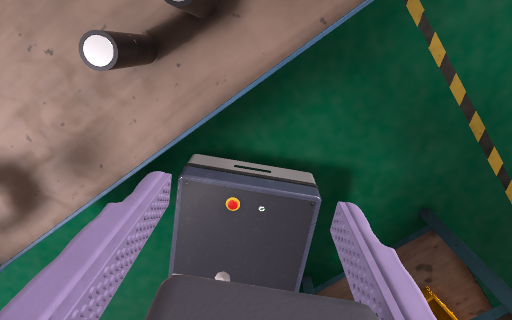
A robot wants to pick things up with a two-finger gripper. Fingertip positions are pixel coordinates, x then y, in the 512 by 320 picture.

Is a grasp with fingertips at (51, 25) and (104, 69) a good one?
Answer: No

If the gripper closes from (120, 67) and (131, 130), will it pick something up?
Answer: No

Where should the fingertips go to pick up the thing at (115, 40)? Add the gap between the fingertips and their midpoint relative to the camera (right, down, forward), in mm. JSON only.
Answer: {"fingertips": [[112, 14], [122, 83]], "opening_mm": 46, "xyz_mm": [-99, -78, 242]}

